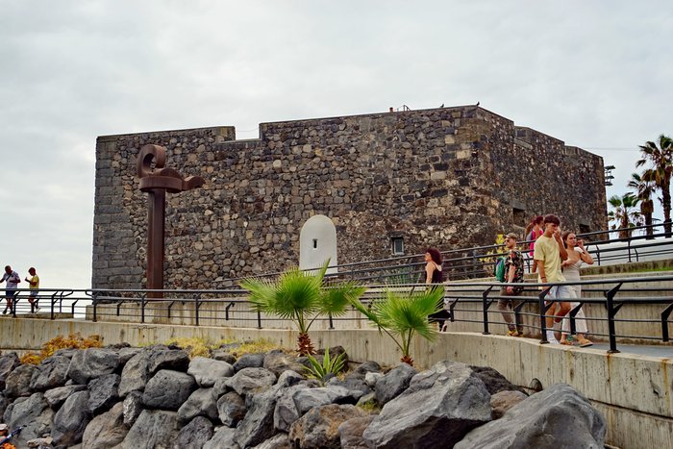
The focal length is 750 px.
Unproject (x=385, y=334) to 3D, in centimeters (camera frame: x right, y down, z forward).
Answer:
(77, 174, 1191)

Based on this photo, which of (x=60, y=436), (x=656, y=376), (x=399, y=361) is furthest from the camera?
(x=60, y=436)

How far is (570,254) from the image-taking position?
428 inches

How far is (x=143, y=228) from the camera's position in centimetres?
2525

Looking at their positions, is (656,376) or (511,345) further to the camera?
(511,345)

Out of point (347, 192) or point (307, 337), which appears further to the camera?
point (347, 192)

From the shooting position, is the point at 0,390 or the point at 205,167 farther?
the point at 205,167

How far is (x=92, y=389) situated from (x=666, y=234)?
1149 centimetres

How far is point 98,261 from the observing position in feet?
83.6

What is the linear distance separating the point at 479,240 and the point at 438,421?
49.9 feet

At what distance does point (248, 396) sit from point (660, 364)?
6.48 metres

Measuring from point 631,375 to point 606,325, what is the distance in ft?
14.3

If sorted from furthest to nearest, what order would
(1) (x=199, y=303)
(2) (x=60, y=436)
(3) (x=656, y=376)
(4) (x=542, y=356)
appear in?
1. (1) (x=199, y=303)
2. (2) (x=60, y=436)
3. (4) (x=542, y=356)
4. (3) (x=656, y=376)

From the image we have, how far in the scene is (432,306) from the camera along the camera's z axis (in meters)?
10.5

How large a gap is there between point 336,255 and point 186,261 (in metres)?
5.12

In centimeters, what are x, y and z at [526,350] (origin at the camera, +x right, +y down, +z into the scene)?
(224, 148, 883)

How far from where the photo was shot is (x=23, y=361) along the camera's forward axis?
16656 millimetres

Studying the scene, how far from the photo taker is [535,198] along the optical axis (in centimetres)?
2475

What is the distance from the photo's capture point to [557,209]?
25641mm

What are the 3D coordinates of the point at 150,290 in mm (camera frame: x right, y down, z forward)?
(-4194, 1496, 16891)

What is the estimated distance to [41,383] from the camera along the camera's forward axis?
15.4m

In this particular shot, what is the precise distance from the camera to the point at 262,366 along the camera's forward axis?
12.5 meters

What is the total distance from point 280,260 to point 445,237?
5.25 metres
